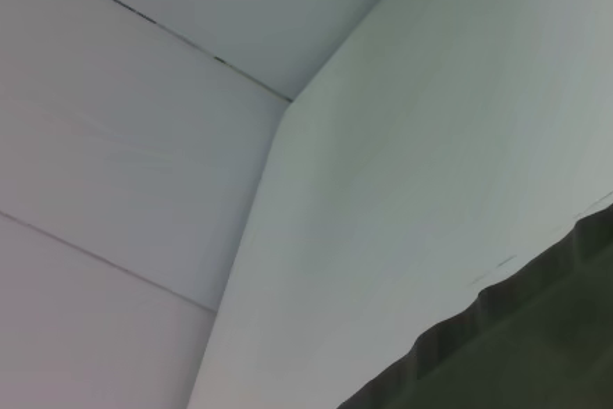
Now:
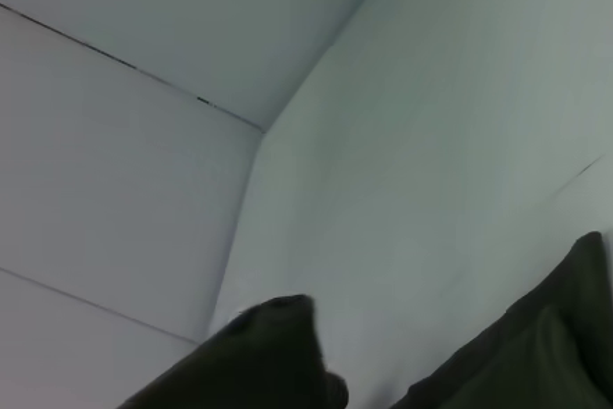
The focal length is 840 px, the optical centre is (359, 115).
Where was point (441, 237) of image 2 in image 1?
[477, 231]
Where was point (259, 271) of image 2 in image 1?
[273, 243]
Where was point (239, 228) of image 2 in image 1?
[253, 196]
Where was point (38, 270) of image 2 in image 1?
[49, 223]
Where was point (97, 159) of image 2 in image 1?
[115, 114]
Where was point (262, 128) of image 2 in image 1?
[287, 99]
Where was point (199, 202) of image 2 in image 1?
[214, 166]
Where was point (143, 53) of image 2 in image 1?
[168, 10]
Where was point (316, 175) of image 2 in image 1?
[339, 151]
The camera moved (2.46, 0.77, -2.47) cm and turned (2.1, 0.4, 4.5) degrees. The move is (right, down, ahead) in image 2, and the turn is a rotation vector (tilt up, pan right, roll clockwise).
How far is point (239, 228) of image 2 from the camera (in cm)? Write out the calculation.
In image 1: (253, 196)
Lens distortion: small
Without the rotation = (253, 196) rotated by (-2.1, -0.4, -4.5) degrees = (254, 236)
Parallax in x = 254 − 239 = 15 px
Pixels from centre = 254 − 359 = -105 px
Depth = (focal length × move right − pixels from centre × move ahead) / parallax = (840 × 2.46 − (-105) × (-2.47)) / 15 = (2066.4 − 259.35) / 15 = 1807.05 / 15 = 120.5 cm
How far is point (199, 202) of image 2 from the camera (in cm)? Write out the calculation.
In image 1: (214, 166)
Lens distortion: small
Without the rotation = (214, 166) rotated by (-2.1, -0.4, -4.5) degrees = (213, 209)
Parallax in x = 213 − 199 = 14 px
Pixels from centre = 213 − 359 = -146 px
Depth = (focal length × move right − pixels from centre × move ahead) / parallax = (840 × 2.46 − (-146) × (-2.47)) / 14 = (2066.4 − 360.62) / 14 = 1705.78 / 14 = 121.8 cm
